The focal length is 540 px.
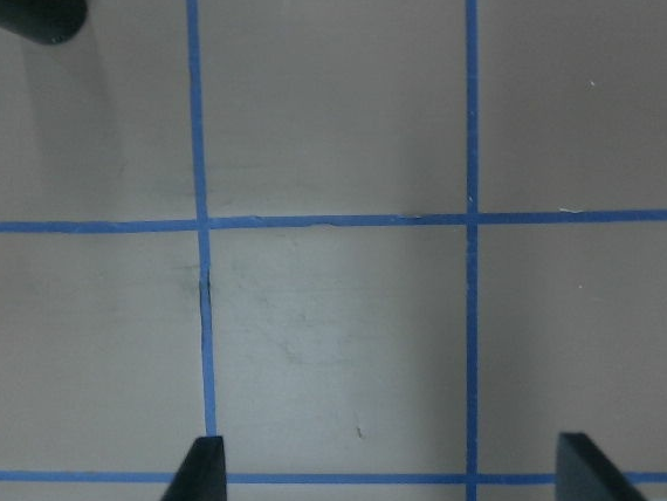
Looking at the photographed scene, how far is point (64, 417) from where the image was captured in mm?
515

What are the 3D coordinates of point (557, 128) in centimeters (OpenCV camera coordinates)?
(19.4, -10.6, 46.4)

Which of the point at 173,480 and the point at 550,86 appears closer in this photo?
the point at 173,480

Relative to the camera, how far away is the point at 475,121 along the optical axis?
0.468 meters

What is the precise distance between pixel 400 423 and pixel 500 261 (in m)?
0.173

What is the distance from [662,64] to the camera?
454 mm

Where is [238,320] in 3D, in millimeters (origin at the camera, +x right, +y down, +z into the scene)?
(-87, 64, 497)

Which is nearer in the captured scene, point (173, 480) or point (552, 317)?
point (173, 480)

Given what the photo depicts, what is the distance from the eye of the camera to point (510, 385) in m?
0.487

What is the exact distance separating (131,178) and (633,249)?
0.450m

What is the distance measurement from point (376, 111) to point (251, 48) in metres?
0.122

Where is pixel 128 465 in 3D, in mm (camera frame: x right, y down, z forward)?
(-194, 203, 516)

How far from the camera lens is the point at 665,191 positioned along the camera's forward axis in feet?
1.521

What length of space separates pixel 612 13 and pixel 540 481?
420 millimetres

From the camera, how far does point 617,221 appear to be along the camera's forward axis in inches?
18.44

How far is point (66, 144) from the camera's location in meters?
0.491

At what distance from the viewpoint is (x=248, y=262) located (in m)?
0.491

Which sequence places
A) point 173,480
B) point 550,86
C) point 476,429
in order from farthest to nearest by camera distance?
point 476,429, point 550,86, point 173,480

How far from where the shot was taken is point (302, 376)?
49.8 centimetres

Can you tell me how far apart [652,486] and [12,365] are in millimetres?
604

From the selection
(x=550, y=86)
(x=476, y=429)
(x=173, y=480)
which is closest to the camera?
(x=173, y=480)

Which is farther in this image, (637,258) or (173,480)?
(637,258)

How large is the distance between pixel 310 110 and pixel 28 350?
13.51 inches
